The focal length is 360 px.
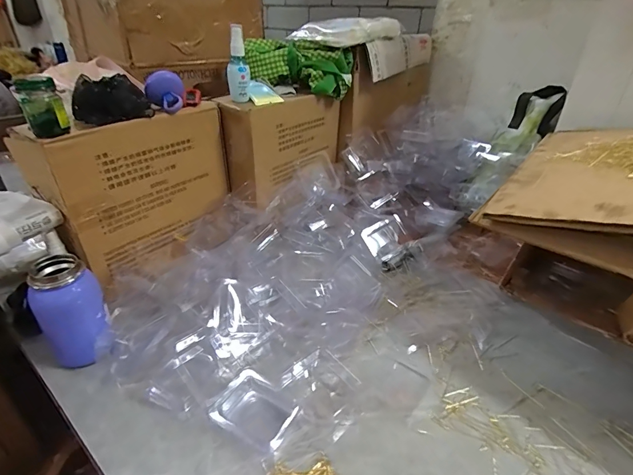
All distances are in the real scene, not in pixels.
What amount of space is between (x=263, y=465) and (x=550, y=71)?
3.132 ft

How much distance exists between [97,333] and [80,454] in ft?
1.064

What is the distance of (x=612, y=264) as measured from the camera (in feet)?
1.343

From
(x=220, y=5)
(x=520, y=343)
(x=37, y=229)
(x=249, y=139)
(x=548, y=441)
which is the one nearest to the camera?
(x=548, y=441)

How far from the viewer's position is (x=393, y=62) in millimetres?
832

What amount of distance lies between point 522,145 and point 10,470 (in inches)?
46.34

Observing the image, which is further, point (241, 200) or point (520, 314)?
point (241, 200)

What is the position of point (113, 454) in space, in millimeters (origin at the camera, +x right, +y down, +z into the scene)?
(-222, 237, 394)

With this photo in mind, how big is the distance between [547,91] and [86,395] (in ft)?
3.493

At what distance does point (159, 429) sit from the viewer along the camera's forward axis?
1.354ft

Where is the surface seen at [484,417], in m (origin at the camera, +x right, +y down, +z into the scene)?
(0.205, 0.219, 0.438)

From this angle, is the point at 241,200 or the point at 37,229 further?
the point at 241,200

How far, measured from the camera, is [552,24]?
78.4 cm

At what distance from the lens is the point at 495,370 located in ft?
1.642

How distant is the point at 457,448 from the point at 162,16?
0.877 meters

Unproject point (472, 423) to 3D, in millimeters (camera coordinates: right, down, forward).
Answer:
(187, 223, 432)

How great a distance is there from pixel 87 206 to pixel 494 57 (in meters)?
0.953

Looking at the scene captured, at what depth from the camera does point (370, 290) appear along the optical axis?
602mm

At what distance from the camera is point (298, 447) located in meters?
0.400

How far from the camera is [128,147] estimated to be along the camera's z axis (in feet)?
1.747

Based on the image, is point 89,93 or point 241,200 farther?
point 241,200

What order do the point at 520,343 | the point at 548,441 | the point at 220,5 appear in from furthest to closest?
the point at 220,5 > the point at 520,343 > the point at 548,441

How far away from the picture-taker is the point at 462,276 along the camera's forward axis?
0.667 meters
